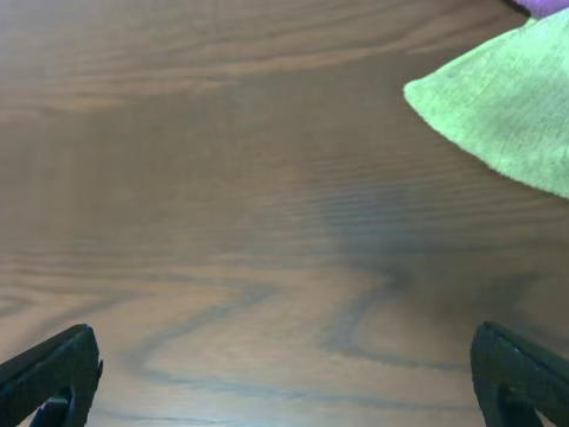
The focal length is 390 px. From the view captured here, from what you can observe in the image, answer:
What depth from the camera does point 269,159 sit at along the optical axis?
0.297 m

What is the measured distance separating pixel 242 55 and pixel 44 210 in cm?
21.9

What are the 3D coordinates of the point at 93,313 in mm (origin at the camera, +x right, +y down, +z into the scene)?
(-141, 74, 281)

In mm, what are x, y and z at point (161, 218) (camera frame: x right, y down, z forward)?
(-95, 4, 298)

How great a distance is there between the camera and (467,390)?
8.45 inches

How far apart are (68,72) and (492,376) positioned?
43.9cm

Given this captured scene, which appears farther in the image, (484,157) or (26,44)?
(26,44)

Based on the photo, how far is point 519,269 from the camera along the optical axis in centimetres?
23.2

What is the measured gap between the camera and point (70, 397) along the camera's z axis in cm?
8.6

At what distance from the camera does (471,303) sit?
23.1 cm

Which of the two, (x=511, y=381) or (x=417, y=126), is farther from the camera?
(x=417, y=126)

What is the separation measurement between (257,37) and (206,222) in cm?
17.9

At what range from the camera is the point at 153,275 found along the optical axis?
0.282 m

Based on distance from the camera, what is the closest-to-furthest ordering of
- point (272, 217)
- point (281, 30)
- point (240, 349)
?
1. point (240, 349)
2. point (272, 217)
3. point (281, 30)

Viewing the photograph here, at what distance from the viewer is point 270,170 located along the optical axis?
0.962 feet

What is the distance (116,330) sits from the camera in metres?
0.272

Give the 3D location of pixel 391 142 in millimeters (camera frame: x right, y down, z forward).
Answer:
(78, -51, 280)

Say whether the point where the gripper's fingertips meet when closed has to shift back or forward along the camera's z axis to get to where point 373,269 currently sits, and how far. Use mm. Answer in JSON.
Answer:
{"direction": "forward", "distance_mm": 155}

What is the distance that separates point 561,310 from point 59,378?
249 mm

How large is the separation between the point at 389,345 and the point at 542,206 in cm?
13.0

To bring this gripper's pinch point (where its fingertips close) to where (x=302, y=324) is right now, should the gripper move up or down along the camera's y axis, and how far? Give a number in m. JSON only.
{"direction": "down", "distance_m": 0.037}

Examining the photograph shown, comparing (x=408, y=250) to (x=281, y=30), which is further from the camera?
(x=281, y=30)

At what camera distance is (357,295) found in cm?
24.6

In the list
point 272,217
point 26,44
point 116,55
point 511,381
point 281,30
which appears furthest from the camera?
point 26,44

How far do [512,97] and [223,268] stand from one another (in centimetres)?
22.1

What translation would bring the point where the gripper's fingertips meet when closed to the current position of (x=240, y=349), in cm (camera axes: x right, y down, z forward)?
(-2.7, 5.4, 15.5)

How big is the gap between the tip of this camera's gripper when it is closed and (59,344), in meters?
0.049
